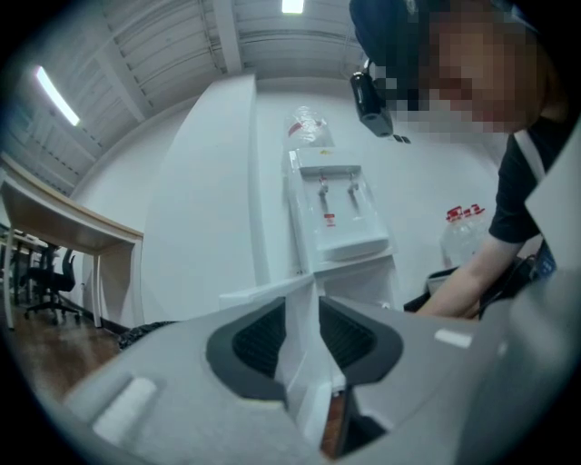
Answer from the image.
Depth ordering question: the spot at (221, 223) in front of the spot at (213, 338) relative to the camera?
1) No 2) Yes
1) No
What distance is the spot at (181, 239) from the camera at?
1) 30 centimeters 2) 64 centimeters
1) 30 centimeters
The spot at (223, 241) — depth?
1) 88 centimeters 2) 52 centimeters 3) 31 centimeters
3) 31 centimeters
Estimate the real-world distance between the spot at (213, 338) and the spot at (229, 272).
1) 61 centimeters 2) 6 centimeters 3) 13 centimeters 4) 28 centimeters
4) 28 centimeters
Depth estimate for the spot at (218, 229), please.
1) 121 centimeters 2) 31 centimeters 3) 16 centimeters 4) 62 centimeters
2) 31 centimeters
Work out how far the spot at (229, 272) is from the camera's viewpoint.
1) 30 centimeters 2) 18 centimeters
1) 30 centimeters
